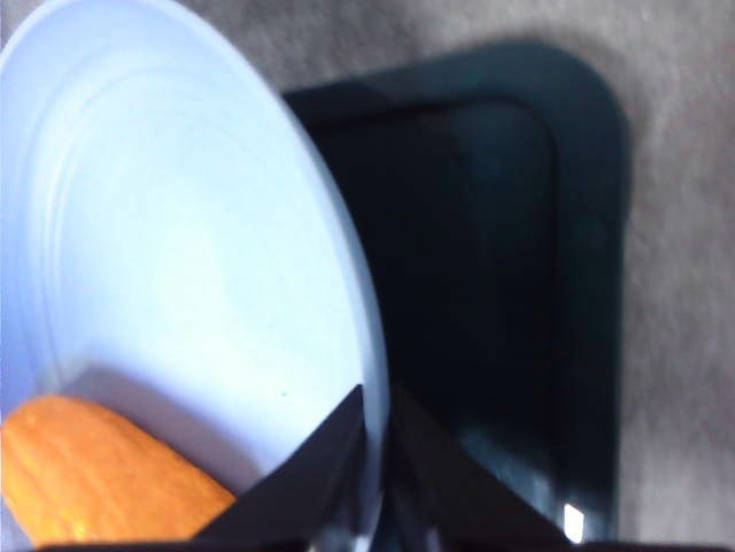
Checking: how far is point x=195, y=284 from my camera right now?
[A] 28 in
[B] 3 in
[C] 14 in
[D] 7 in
[D]
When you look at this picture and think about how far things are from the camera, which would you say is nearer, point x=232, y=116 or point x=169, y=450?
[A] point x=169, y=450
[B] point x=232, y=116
[B]
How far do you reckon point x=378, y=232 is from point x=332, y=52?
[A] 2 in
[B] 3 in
[A]
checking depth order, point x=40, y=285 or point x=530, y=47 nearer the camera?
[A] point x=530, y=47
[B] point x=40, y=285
[A]
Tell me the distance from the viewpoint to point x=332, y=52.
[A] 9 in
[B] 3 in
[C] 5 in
[C]
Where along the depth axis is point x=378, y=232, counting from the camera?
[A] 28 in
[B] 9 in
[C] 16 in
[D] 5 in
[D]
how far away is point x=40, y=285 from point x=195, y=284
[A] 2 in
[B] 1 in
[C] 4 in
[C]
